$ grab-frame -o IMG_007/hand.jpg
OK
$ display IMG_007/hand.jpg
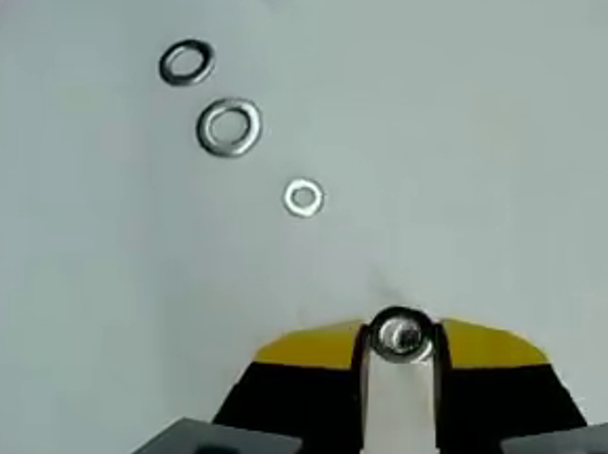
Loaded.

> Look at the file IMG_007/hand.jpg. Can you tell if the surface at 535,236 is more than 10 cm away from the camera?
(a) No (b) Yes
b
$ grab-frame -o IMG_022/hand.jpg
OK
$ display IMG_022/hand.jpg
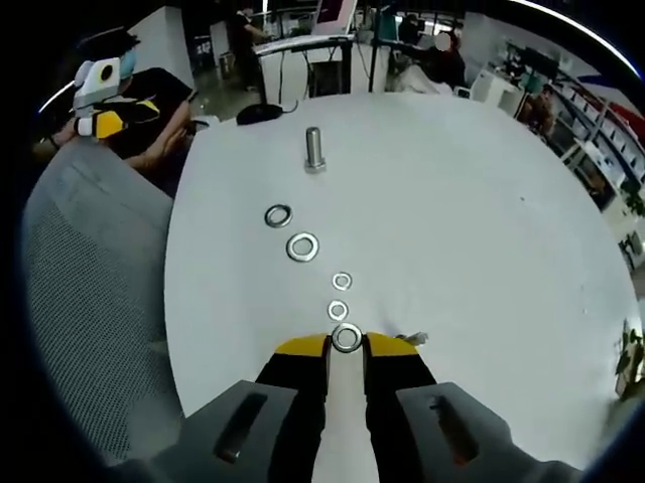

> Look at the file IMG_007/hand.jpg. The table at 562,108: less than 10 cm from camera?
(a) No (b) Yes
a
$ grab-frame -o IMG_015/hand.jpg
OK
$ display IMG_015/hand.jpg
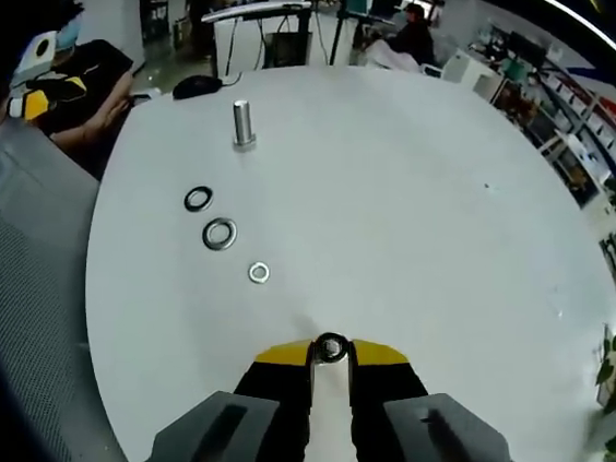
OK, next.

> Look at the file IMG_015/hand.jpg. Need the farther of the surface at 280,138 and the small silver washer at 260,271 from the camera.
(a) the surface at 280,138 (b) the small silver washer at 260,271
a
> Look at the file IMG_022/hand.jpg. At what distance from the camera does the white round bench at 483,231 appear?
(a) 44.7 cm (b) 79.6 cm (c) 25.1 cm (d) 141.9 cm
c
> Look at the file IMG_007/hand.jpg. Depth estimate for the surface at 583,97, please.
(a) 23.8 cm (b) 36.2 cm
a
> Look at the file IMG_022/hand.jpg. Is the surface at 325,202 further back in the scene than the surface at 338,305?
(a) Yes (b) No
a
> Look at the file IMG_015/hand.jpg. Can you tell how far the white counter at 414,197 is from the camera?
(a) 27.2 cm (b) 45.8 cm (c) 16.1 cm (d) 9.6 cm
a
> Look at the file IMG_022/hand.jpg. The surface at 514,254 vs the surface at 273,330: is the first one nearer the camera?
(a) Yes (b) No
b
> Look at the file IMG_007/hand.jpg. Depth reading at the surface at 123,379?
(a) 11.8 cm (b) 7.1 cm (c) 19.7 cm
c
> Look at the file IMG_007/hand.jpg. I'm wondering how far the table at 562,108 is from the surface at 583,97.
2.2 cm
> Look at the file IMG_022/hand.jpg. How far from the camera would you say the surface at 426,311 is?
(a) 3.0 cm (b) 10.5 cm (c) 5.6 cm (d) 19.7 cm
d
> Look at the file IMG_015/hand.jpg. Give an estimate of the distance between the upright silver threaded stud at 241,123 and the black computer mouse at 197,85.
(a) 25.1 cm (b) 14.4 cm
a
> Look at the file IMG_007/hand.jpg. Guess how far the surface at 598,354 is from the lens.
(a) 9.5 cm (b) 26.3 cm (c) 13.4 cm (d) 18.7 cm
d
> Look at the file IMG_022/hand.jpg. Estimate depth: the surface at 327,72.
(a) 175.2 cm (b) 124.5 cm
a
